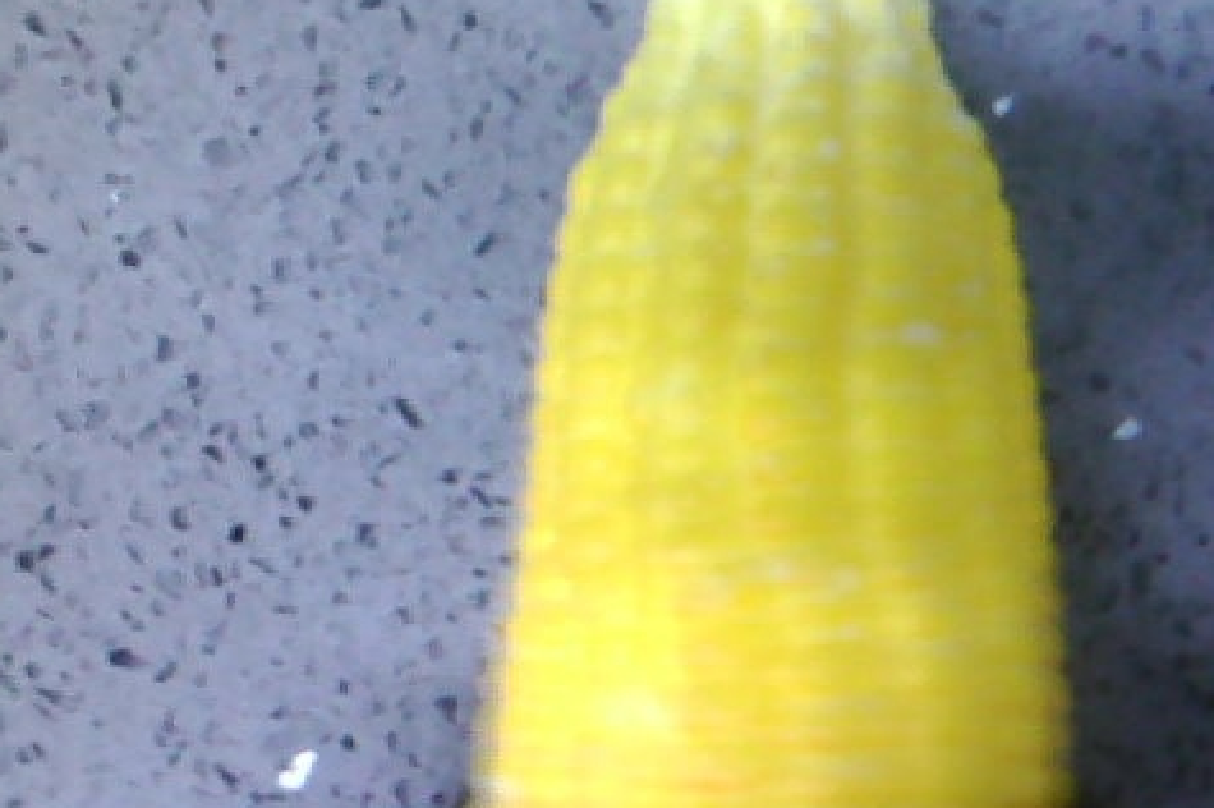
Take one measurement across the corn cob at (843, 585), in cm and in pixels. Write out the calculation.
True span ≈ 4.1 cm
Edge pixels: (516, 578), (1053, 591)
Apparent span = √((1053 - 516)² + (591 - 578)²) = 537 px
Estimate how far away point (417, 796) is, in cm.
13.0
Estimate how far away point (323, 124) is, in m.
0.134
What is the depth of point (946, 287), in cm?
9.5
